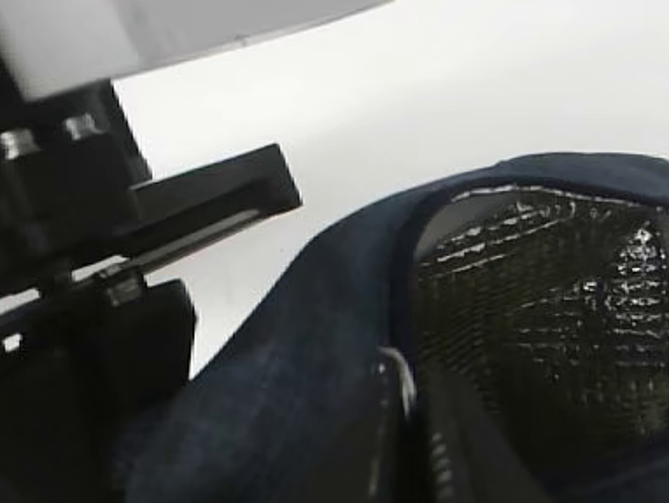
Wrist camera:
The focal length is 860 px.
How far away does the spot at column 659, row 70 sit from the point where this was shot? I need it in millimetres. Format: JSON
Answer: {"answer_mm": 536}
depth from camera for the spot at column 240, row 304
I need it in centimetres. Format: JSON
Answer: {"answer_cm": 48.1}
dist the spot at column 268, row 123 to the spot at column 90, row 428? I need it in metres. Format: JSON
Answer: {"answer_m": 0.448}
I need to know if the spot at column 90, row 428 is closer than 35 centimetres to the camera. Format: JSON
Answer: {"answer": true}
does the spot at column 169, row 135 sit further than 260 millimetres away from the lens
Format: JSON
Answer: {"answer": true}
